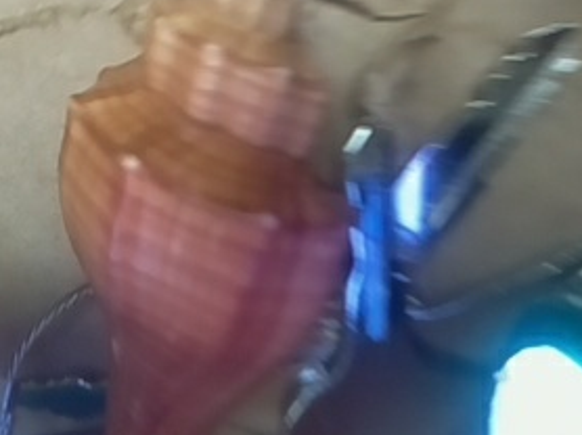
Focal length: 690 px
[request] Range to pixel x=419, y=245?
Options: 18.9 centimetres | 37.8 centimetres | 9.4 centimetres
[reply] 9.4 centimetres
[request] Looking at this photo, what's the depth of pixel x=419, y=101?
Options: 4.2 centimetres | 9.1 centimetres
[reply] 9.1 centimetres
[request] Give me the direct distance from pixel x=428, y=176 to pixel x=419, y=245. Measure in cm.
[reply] 0.9 centimetres.
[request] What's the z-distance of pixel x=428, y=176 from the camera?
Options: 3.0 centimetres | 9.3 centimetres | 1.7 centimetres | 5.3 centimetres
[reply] 9.3 centimetres
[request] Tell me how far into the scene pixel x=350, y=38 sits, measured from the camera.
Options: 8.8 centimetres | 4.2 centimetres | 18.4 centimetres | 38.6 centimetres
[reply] 8.8 centimetres
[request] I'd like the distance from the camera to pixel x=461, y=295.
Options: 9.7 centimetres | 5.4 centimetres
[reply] 9.7 centimetres
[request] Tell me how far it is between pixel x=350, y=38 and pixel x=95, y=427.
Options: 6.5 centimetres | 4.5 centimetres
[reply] 6.5 centimetres
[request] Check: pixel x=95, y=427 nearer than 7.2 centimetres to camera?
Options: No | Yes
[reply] No
